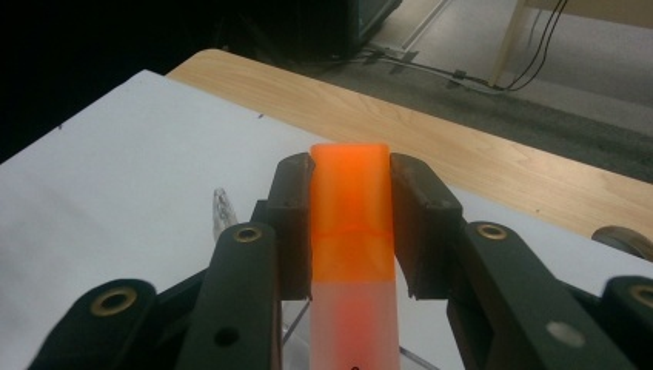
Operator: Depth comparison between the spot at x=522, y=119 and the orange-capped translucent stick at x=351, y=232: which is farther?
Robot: The spot at x=522, y=119
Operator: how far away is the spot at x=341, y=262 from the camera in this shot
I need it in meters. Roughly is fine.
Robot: 0.09 m
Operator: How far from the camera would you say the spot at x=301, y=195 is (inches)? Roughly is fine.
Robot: 3 in
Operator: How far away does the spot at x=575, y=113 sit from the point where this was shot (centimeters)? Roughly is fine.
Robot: 130 cm
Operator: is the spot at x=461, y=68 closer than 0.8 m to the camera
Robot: No
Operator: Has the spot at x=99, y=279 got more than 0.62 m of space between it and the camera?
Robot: No
